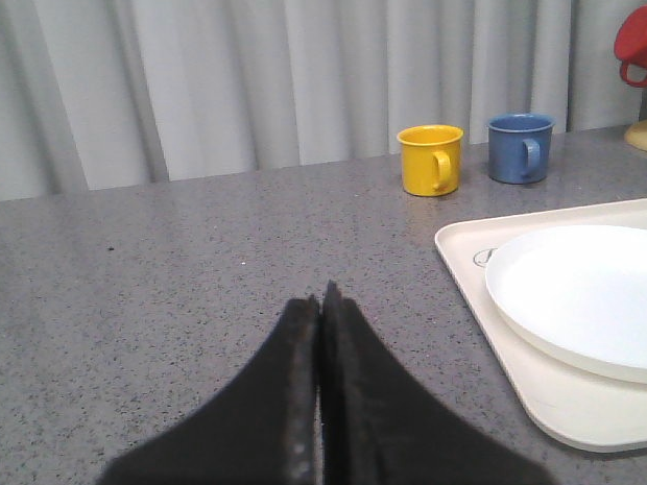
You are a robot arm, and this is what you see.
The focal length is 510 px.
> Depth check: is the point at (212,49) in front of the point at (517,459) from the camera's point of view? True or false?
False
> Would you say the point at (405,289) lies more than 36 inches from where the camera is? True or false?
False
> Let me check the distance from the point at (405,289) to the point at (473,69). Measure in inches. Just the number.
16.7
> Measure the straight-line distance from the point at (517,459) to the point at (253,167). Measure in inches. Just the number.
28.3
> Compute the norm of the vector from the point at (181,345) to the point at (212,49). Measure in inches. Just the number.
17.1
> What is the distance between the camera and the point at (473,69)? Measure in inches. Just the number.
28.2
